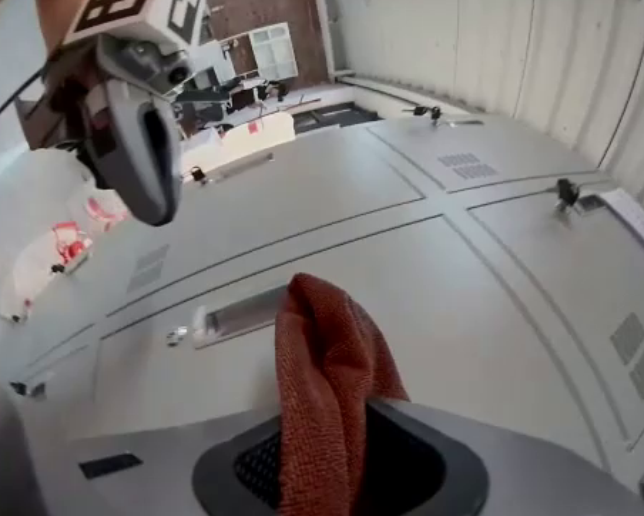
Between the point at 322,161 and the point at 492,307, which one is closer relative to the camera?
the point at 492,307

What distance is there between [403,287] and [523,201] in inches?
7.75

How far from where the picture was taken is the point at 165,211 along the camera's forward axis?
0.459 feet

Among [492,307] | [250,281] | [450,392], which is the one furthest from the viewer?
[250,281]

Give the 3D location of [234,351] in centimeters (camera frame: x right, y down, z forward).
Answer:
(-6.7, 6.8, 14.8)

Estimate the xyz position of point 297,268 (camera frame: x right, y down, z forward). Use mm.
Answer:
(-22, 9, 186)

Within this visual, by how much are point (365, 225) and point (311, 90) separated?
439.8 cm

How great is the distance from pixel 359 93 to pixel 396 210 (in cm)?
385.5

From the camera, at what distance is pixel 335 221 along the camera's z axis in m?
0.217

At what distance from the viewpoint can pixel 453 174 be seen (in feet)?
0.786

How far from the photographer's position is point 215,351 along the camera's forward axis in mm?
151

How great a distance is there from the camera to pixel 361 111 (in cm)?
317.1

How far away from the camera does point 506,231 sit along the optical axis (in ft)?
0.543

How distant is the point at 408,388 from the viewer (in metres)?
0.106

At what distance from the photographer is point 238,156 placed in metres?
1.404

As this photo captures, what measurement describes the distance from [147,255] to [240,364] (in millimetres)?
245

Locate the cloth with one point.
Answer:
(322,409)

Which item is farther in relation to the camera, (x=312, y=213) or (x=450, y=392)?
(x=312, y=213)

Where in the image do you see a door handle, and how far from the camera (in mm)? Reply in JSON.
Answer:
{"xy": [235, 314], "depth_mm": 169}
